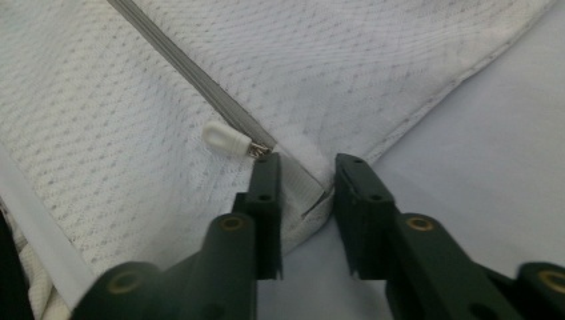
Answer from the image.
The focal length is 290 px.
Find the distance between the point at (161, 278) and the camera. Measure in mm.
It's roughly 58 mm from the lens.
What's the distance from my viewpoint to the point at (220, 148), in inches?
4.8 in or so.
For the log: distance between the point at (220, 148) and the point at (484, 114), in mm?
123 mm or so.
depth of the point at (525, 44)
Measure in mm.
About 140 mm.
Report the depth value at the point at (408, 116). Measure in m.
It's roughly 0.123 m from the lens.
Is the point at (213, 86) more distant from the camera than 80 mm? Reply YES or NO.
YES
